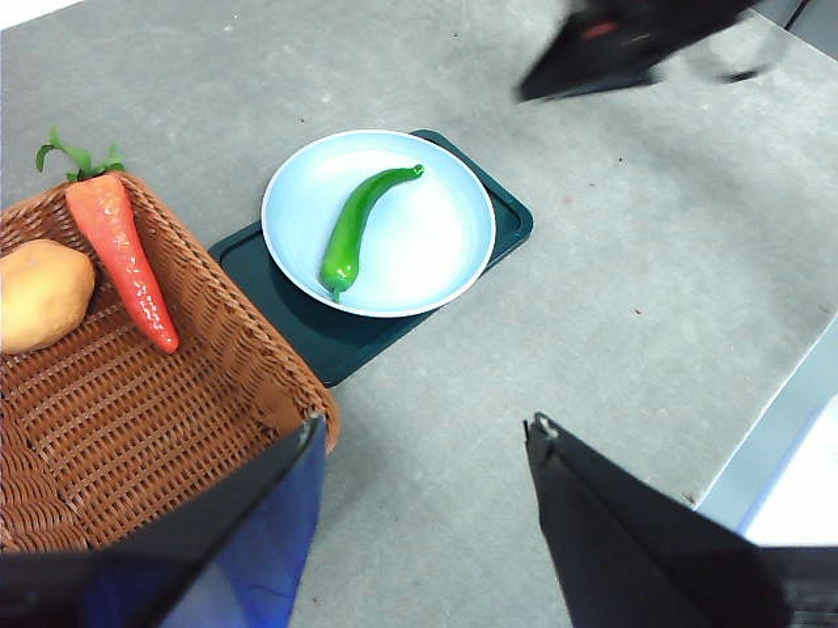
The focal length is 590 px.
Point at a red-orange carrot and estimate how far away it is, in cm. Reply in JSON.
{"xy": [125, 257], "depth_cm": 43.2}
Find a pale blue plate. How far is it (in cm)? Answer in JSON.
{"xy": [432, 249], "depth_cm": 53.8}
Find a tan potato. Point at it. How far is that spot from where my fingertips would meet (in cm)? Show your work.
Where the fingertips would meet: pixel (428, 434), depth ≈ 13.3 cm
Tan potato: pixel (41, 296), depth ≈ 40.0 cm
Ahead = object depth − fingertip depth = 40.0 − 13.3 = 26.7 cm
Right of the fingertips ≈ -25.9 cm
Down from the fingertips ≈ -3.9 cm
Total distance = √(ahead² + right² + down²) = √(26.7² + (-25.9)² + (-3.9)²) = 37.4 cm
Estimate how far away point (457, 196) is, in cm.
57.0
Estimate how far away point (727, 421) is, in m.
0.486
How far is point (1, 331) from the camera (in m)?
0.390
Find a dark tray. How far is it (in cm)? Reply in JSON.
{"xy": [300, 322], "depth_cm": 48.4}
